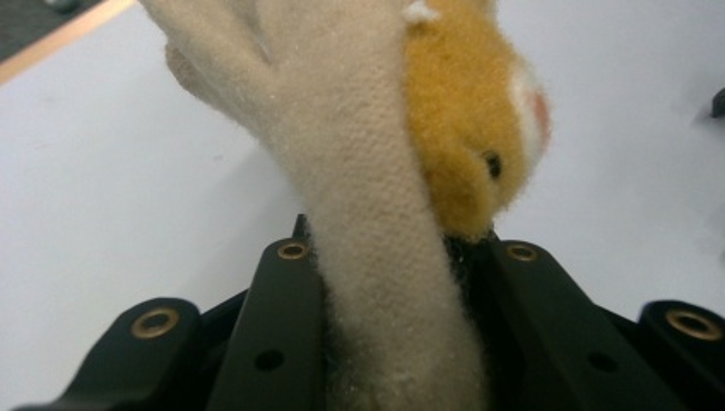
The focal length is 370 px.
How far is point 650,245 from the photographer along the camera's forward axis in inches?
7.89

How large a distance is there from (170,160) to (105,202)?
0.041 m

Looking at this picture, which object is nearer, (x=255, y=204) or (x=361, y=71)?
(x=361, y=71)

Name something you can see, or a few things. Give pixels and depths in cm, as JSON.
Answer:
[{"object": "small dark eye", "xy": [495, 166], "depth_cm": 6.7}, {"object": "cream fabric", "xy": [368, 129], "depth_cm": 6.6}]

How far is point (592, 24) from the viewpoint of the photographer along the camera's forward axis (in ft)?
0.807

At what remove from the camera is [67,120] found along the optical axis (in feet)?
0.715

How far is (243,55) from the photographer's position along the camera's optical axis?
7.7 cm

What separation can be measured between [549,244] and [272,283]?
0.174 m

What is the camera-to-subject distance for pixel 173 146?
21.5 centimetres

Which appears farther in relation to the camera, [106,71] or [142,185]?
[106,71]

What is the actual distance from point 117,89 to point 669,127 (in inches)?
13.30

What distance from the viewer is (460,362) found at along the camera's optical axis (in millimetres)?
71

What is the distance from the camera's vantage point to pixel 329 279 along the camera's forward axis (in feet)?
0.238

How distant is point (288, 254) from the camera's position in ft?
0.271

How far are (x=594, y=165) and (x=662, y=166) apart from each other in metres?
0.041

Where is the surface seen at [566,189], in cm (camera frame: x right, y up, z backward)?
(11.5, 0.9, -20.9)

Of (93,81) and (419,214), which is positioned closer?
(419,214)

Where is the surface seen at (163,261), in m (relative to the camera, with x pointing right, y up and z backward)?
(-0.104, -0.029, -0.193)
